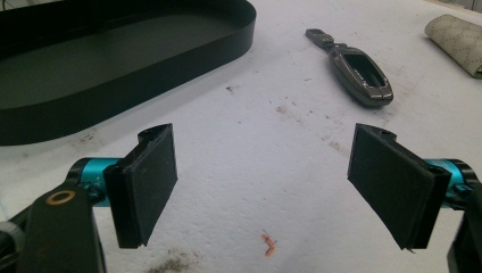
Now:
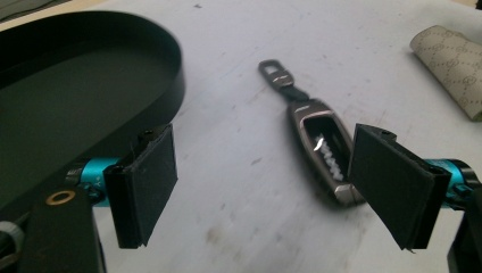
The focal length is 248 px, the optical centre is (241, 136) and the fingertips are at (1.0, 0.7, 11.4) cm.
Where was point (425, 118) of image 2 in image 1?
[435, 73]
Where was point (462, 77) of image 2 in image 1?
[465, 45]
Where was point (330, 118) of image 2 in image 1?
[364, 56]
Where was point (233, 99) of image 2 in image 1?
[288, 48]
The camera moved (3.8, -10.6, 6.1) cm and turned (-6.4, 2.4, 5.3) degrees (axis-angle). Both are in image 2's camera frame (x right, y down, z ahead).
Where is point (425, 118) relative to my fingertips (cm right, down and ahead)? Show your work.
Same point in image 1: (435, 73)
Lens distortion: small
With the camera's turn undone = (435, 73) rotated by (6.4, -2.4, -5.3) degrees = (418, 27)
Shift in y = 27 − 118 = -91 px
Pixels from centre = 27 − 136 = -109 px
Depth = (focal length × move down − pixels from centre × move ahead) ÷ shift = (248 × (-10.6) − (-109) × 6.1) ÷ (-91) = (-2628.8 − (-664.9)) ÷ (-91) = -1963.9 ÷ (-91) = 21.6 cm
Right of the camera ≈ 16.3 cm
Down from the camera ≈ -1.6 cm
Offset = (right, down, depth) − fingertips = (16.3, -1.6, 21.6) − (1.0, 0.7, 11.4) = (15.3, -2.3, 10.2) cm
Would the fingertips close on that exact spot? no
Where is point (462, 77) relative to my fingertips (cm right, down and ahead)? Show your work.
Same point in image 1: (465, 45)
Lens distortion: small
With the camera's turn undone = (465, 45) rotated by (6.4, -2.4, -5.3) degrees = (447, -5)
Shift in y = -5 − 77 = -82 px
Pixels from centre = -5 − 136 = -141 px
Depth = (focal length × move down − pixels from centre × move ahead) ÷ shift = (248 × (-10.6) − (-141) × 6.1) ÷ (-82) = (-2628.8 − (-860.1)) ÷ (-82) = -1768.7 ÷ (-82) = 21.6 cm
Right of the camera ≈ 19.5 cm
Down from the camera ≈ -5.2 cm
Offset = (right, down, depth) − fingertips = (19.5, -5.2, 21.6) − (1.0, 0.7, 11.4) = (18.5, -5.9, 10.2) cm
Would the fingertips close on that exact spot? no
